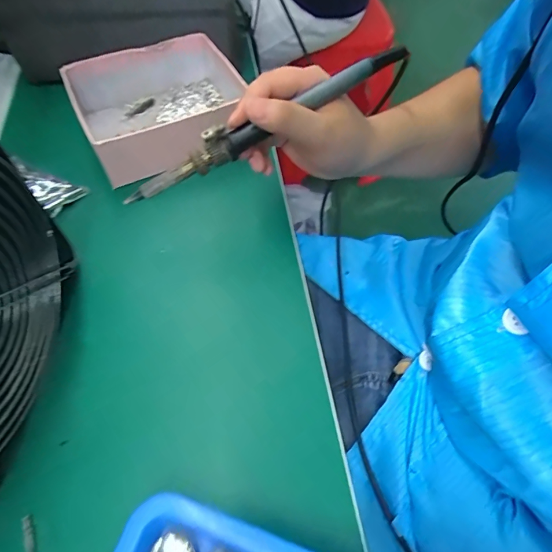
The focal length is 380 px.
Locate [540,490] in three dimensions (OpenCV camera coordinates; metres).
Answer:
(0.168, 0.137, 0.241)

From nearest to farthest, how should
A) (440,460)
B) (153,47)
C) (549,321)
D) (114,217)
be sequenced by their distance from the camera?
(549,321), (440,460), (114,217), (153,47)

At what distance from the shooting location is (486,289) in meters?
0.289

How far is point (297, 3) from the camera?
0.746 m

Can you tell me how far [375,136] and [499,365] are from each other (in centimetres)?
20.2

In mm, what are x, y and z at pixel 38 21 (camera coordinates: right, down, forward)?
(-236, -253, 376)

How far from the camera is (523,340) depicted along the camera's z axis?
10.49 inches

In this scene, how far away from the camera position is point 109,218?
369mm

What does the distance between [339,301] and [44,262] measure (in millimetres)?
298

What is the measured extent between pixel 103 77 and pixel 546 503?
0.522 m

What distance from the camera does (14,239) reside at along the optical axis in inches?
9.54

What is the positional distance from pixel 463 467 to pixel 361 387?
0.383 feet

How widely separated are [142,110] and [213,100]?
0.083 metres

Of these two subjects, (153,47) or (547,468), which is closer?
(547,468)

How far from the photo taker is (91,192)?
378mm

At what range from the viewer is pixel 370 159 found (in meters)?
0.325

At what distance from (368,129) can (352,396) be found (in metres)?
0.258

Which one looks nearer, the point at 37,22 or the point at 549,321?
the point at 549,321

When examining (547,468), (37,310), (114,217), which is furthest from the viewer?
(114,217)

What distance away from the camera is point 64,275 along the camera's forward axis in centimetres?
30.6

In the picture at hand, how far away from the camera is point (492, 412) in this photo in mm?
256

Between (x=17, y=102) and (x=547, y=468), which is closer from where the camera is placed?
(x=547, y=468)

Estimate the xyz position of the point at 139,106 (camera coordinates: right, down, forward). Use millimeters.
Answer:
(-156, -193, 431)
